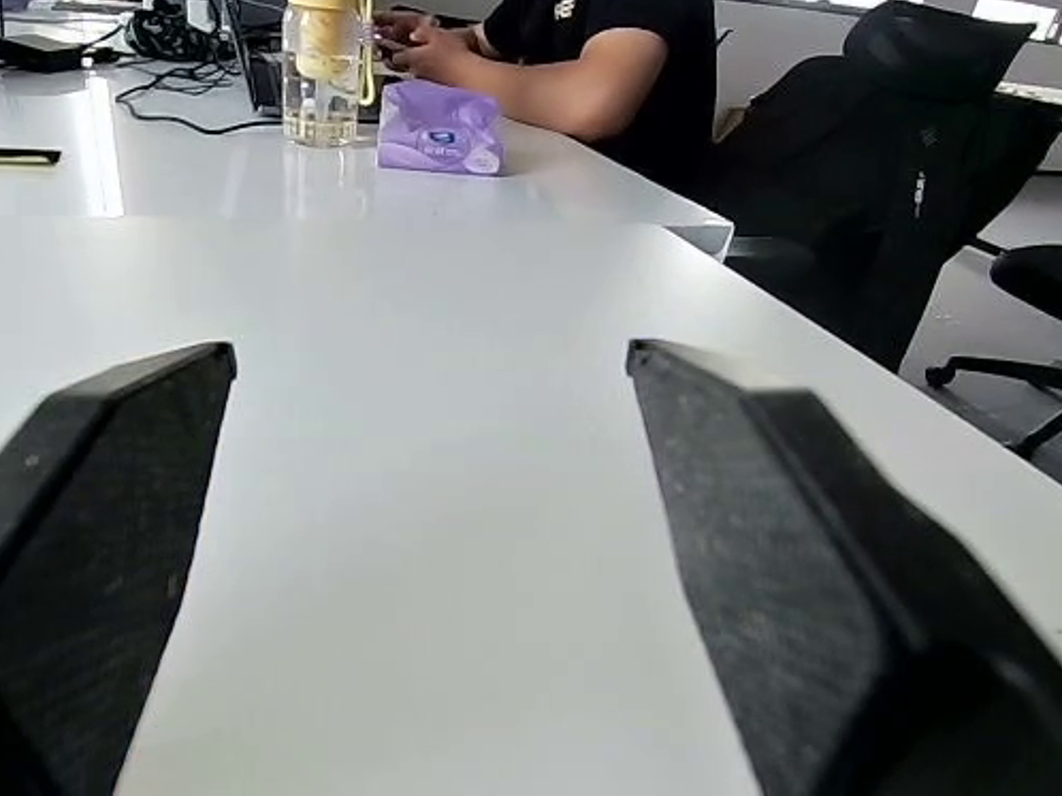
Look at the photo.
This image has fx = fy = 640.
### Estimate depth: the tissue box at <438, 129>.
23.4 in.

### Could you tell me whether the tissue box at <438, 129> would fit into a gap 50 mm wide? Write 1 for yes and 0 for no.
0

